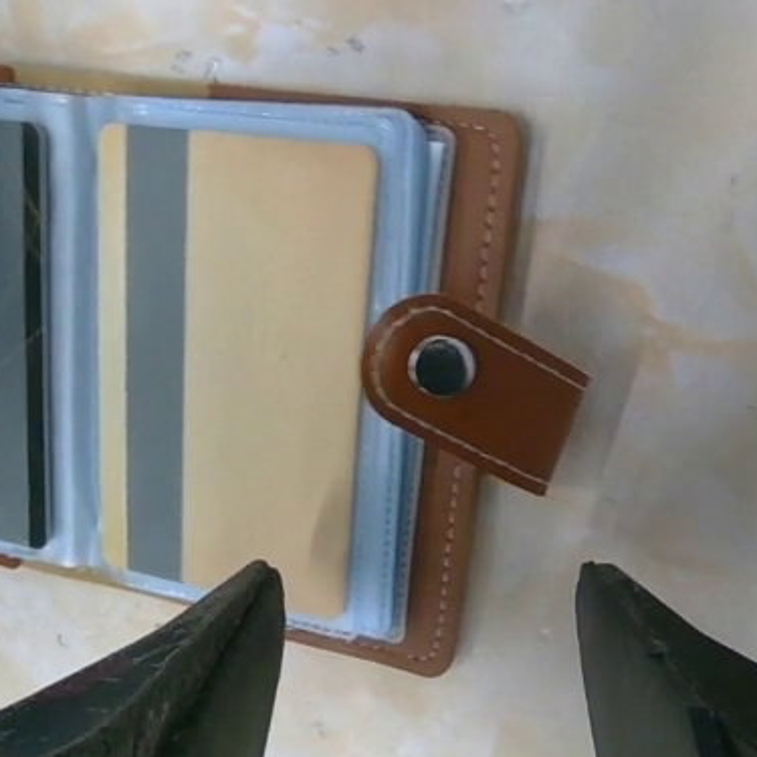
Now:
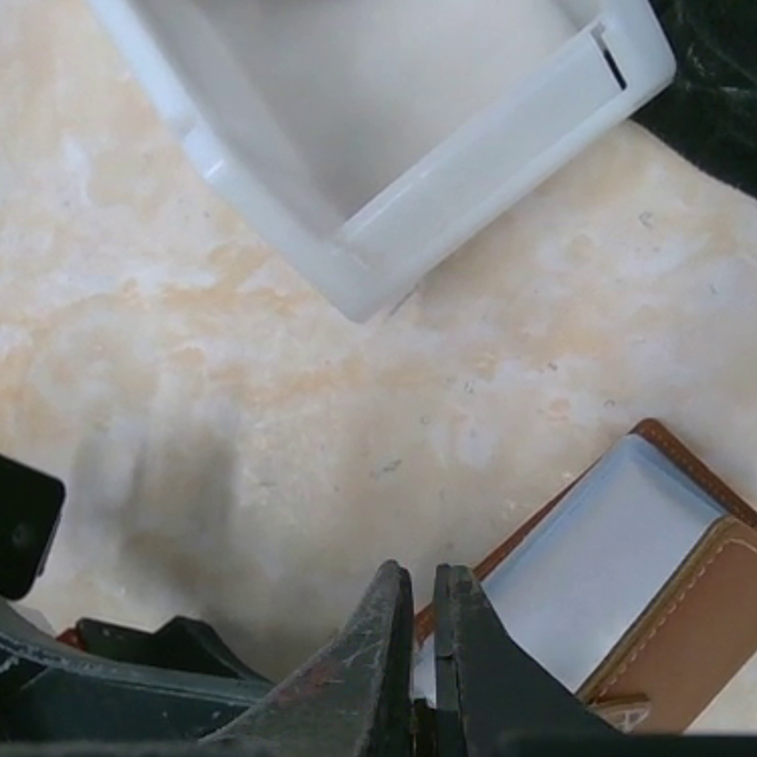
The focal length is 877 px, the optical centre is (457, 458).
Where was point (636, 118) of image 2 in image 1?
out of view
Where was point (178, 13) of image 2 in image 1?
out of view
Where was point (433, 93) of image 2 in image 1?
out of view
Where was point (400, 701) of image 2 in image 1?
on the gripper
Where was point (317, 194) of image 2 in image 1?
out of view
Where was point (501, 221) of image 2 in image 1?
out of view
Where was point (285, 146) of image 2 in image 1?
out of view
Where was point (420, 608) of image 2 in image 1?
on the gripper
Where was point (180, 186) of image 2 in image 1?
out of view
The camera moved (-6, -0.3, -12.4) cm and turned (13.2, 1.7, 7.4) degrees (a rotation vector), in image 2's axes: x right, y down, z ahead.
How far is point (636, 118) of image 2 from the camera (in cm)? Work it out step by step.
Match in image 1: out of view, so can't triangulate
Depth ≈ 26.3 cm
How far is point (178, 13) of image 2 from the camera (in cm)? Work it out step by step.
Match in image 1: out of view, so can't triangulate
Depth ≈ 26.3 cm
